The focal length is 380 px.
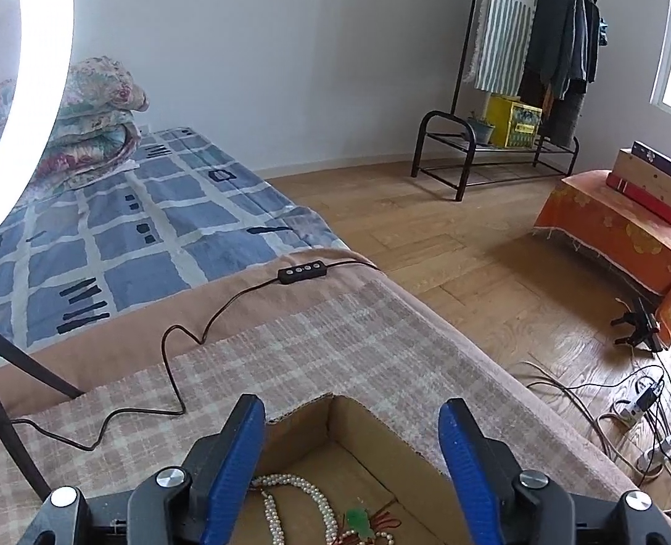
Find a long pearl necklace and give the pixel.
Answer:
(277, 542)

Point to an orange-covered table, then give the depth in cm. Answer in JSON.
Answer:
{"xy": [619, 233], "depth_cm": 119.3}

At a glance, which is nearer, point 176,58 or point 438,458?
point 438,458

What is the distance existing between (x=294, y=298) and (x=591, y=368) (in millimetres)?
903

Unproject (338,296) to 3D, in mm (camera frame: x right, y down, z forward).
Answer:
(4, 31, 495)

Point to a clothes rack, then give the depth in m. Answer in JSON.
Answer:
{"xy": [526, 61], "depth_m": 1.700}

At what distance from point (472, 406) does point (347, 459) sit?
14.6cm

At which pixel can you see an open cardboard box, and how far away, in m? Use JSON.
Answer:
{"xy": [391, 443], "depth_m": 0.266}

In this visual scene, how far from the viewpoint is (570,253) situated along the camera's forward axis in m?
1.453

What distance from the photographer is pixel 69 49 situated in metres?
0.145

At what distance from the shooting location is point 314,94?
1621 mm

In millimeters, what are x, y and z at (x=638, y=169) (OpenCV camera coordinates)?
(1375, -515, 1297)

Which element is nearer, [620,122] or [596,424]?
[596,424]

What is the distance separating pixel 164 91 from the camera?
1231mm

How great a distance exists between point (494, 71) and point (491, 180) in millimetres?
682

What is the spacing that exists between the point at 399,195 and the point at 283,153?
22.34 inches

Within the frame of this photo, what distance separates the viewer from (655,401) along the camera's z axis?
684mm

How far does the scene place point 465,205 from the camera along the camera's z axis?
67.20 inches

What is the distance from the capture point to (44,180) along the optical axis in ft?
2.415

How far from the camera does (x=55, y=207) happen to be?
71.0 centimetres

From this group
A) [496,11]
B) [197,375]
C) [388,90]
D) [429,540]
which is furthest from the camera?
[388,90]
